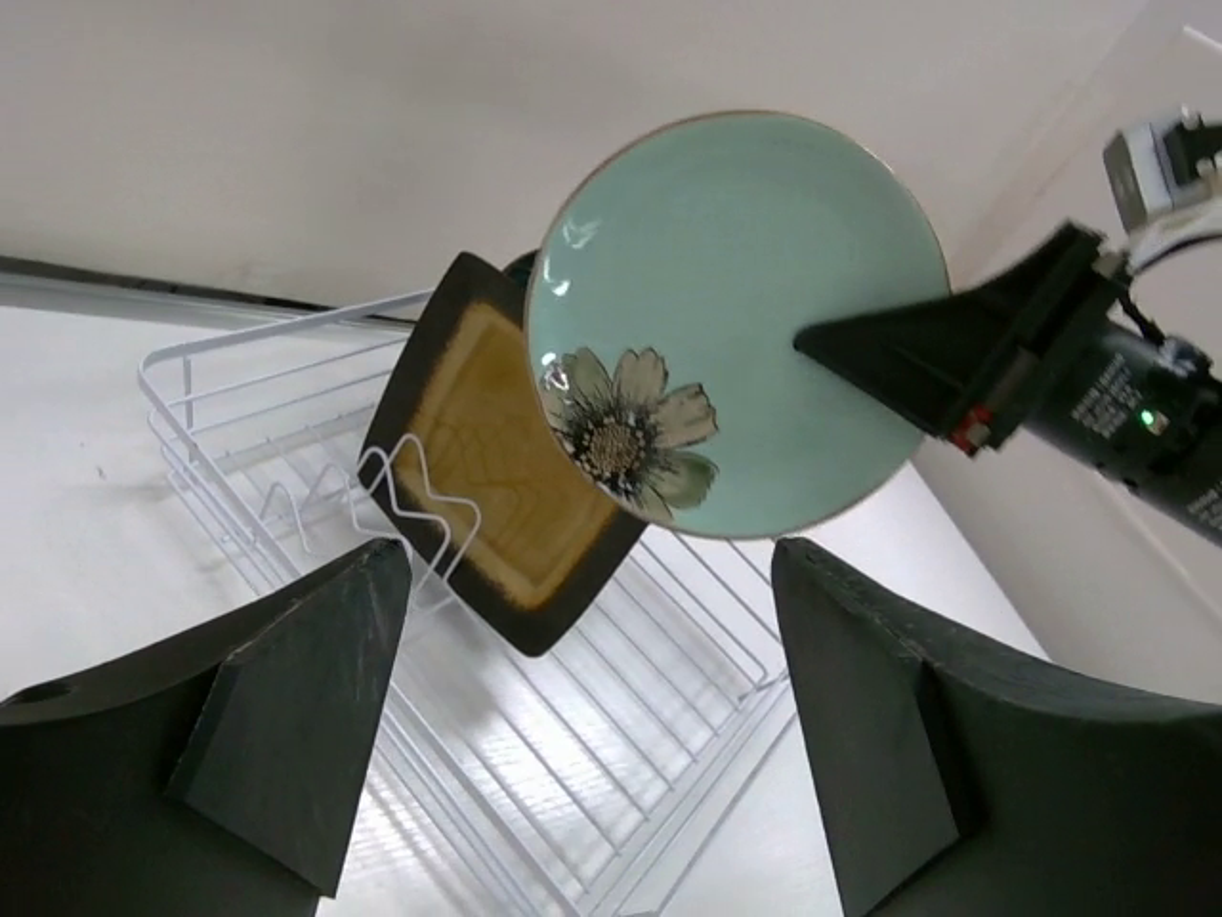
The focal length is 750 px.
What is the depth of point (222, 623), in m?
0.099
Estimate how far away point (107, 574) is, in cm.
43.4
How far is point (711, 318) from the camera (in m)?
0.354
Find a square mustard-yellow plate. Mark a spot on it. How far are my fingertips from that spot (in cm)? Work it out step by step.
Where the fingertips would meet: pixel (587, 551), depth ~ 14.9 cm
Square mustard-yellow plate: pixel (501, 459), depth ~ 46.9 cm
Forward = object depth - fingertip depth = 46.9 - 14.9 = 32.0 cm
Right of the fingertips ~ -6.6 cm
Down from the fingertips ~ -2.3 cm
Total distance = sqrt(forward**2 + right**2 + down**2) = sqrt(32.0**2 + (-6.6)**2 + (-2.3)**2) = 32.8 cm
